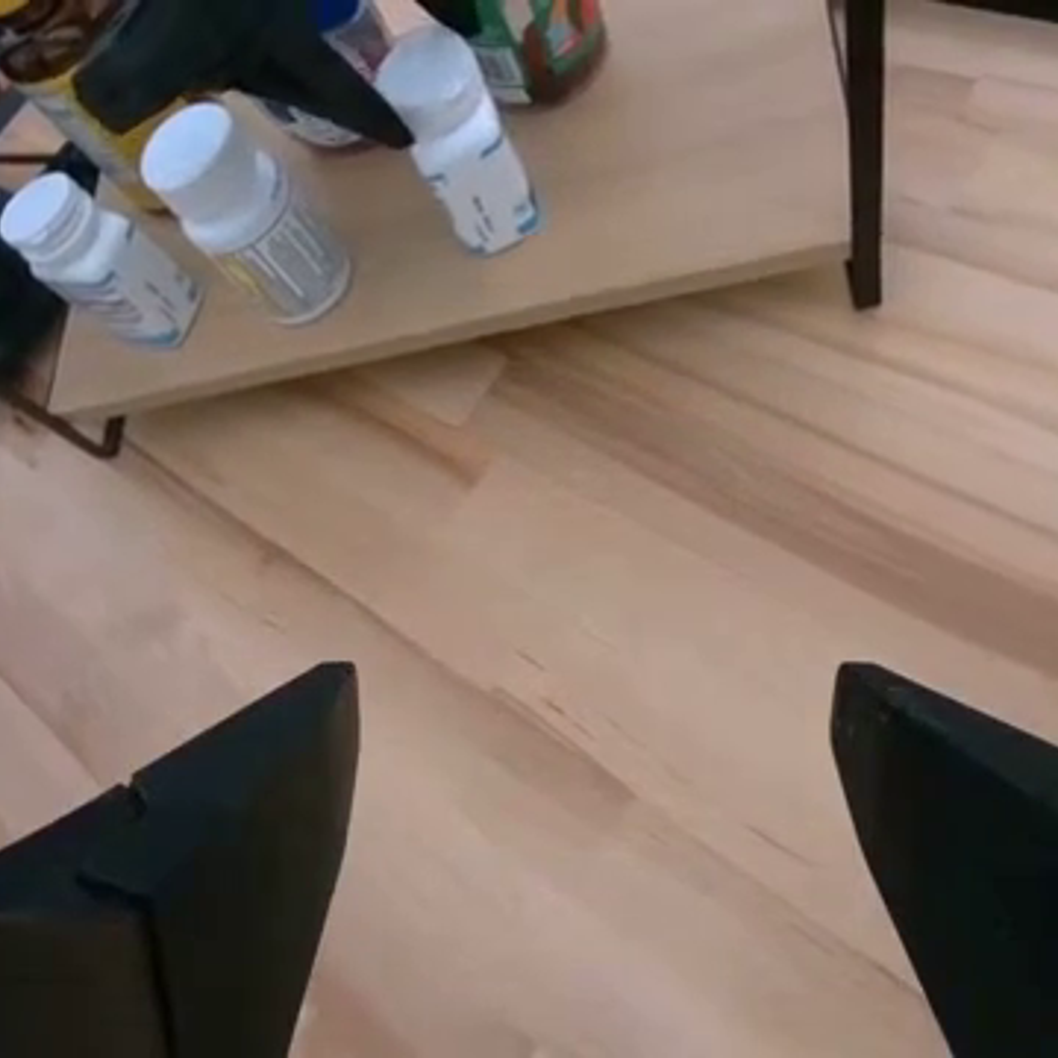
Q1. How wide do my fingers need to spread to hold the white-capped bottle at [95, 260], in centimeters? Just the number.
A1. 4.7

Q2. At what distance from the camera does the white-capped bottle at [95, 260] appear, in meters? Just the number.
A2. 0.427

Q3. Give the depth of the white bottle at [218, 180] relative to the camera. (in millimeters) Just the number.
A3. 377

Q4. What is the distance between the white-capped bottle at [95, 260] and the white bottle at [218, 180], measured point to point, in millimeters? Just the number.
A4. 89

